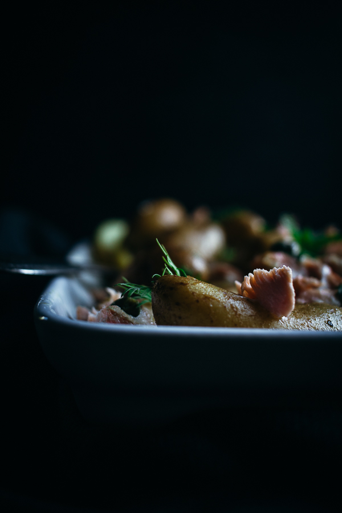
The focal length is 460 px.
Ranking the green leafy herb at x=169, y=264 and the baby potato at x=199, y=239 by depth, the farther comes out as the baby potato.
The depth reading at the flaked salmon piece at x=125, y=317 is 176 millimetres.
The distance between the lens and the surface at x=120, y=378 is 144 millimetres.
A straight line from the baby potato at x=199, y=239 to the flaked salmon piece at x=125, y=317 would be 140 millimetres long.
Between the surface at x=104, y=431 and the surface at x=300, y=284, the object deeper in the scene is the surface at x=300, y=284.
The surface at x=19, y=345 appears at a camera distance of 197 millimetres.
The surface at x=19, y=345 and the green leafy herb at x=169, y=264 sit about 75 millimetres from each other.
